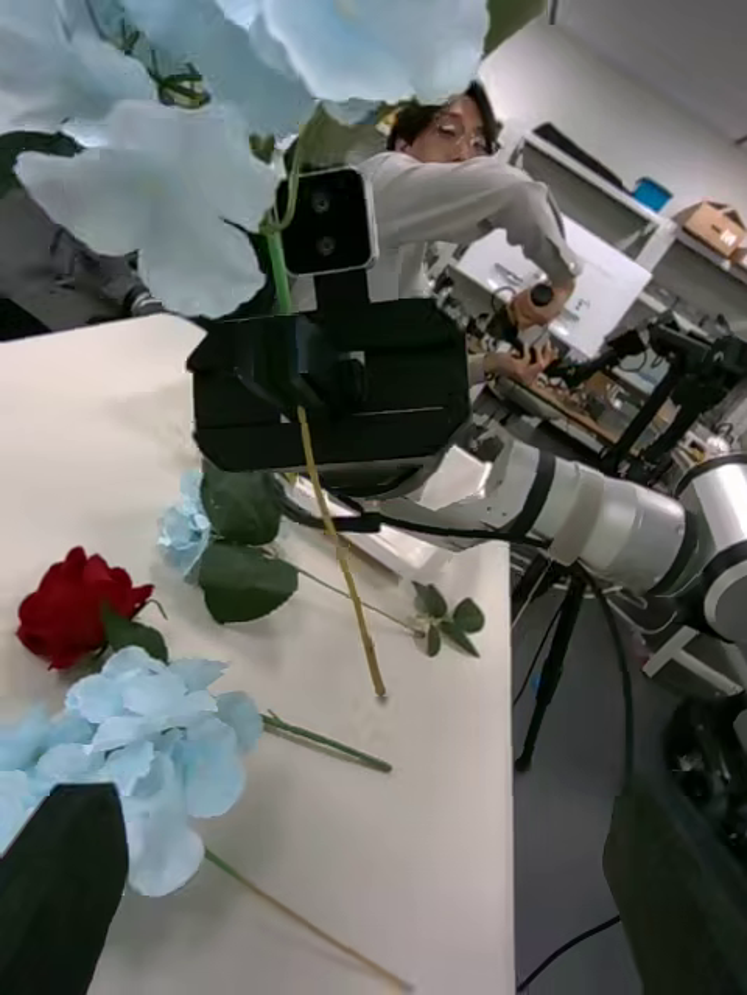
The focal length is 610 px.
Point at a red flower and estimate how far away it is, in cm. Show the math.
Pixel: (72, 607)
Endpoints: (43, 577), (103, 630)
Span in pixels = sqrt((103 - 43)^2 + (630 - 577)^2) = 80 px
True span: about 5.7 cm
Depth = focal length * true span / span in pixels = 610 * 5.7 / 80 = 43.5 cm
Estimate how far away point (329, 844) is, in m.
0.428
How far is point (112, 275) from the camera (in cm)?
212.8
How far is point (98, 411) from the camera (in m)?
0.717
